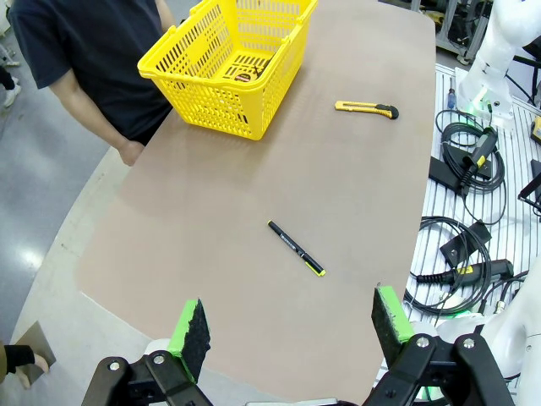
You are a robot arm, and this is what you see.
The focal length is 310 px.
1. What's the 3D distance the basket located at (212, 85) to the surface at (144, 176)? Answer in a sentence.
The distance separating the basket located at (212, 85) and the surface at (144, 176) is roughly 26.8 cm.
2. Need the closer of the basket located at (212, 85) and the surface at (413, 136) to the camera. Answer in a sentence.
Looking at the basket located at (212, 85) and the surface at (413, 136), what sits nearer the lens is the basket located at (212, 85).
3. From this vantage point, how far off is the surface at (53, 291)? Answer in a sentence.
Looking through the camera, the surface at (53, 291) is about 140.3 cm away.
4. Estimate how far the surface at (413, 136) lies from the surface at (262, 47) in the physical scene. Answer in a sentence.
Between the surface at (262, 47) and the surface at (413, 136), the distance is 43.9 cm.
